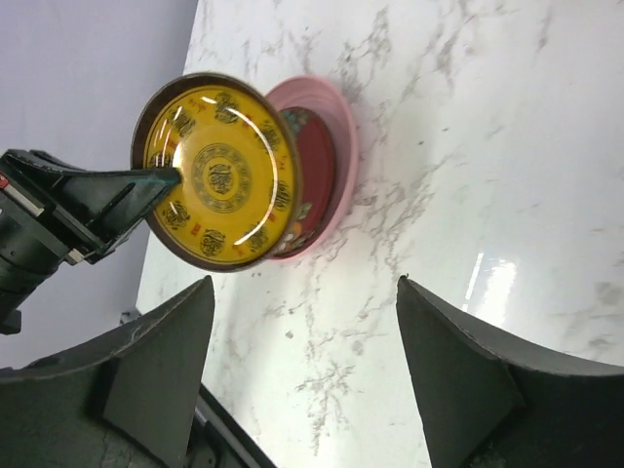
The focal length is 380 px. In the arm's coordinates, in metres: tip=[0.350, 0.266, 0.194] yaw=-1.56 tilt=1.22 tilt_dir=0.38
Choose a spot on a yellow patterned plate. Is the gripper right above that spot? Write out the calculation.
Yellow patterned plate: pixel (207, 126)
Going straight down, the gripper lands at: (481, 298)
Error right in the picture ≈ -0.141 m
Error up in the picture ≈ 0.135 m
Picture right, in the arm's axes = (cos(yaw), sin(yaw)) = (cos(-1.56), sin(-1.56)) = (0.011, -1.000)
Picture up, in the arm's axes = (-sin(yaw), cos(yaw)) = (1.000, 0.011)
Move = error right × picture right + error up × picture up = -0.141 × (0.011, -1.000) + 0.135 × (1.000, 0.011) = (0.133, 0.142) m
New position = tip + move = (0.350, 0.266) + (0.133, 0.142) = (0.483, 0.408) m
Length of the move = √(0.133² + 0.142²) = 0.195 m
Lined up (within 0.02 m)? 0.195 ≥ 0.02, so no
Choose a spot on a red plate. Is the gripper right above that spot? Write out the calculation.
Red plate: pixel (313, 136)
Going straight down, the gripper lands at: (481, 298)
Error right in the picture ≈ -0.142 m
Error up in the picture ≈ 0.168 m
Picture right, in the arm's axes = (cos(yaw), sin(yaw)) = (cos(-1.56), sin(-1.56)) = (0.011, -1.000)
Picture up, in the arm's axes = (-sin(yaw), cos(yaw)) = (1.000, 0.011)
Move = error right × picture right + error up × picture up = -0.142 × (0.011, -1.000) + 0.168 × (1.000, 0.011) = (0.166, 0.144) m
New position = tip + move = (0.350, 0.266) + (0.166, 0.144) = (0.516, 0.410) m
Length of the move = √(0.166² + 0.144²) = 0.220 m
Lined up (within 0.02 m)? 0.220 ≥ 0.02, so no
